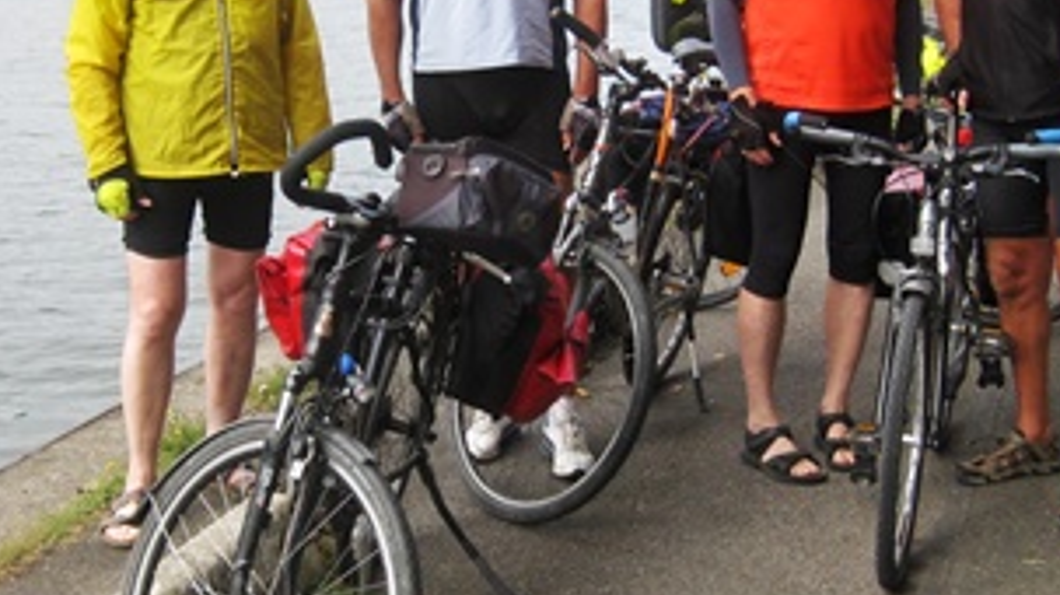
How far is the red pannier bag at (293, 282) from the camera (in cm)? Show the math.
Edge pixels: (313, 222), (292, 360)
True size ≈ 33.1 cm
Apparent size = √((313 − 292)² + (360 − 222)²) = 140 px
Focal length ≈ 1970 px
Depth = focal length × true size ÷ apparent size = 1970 × 33.1 ÷ 140 = 465.8 cm
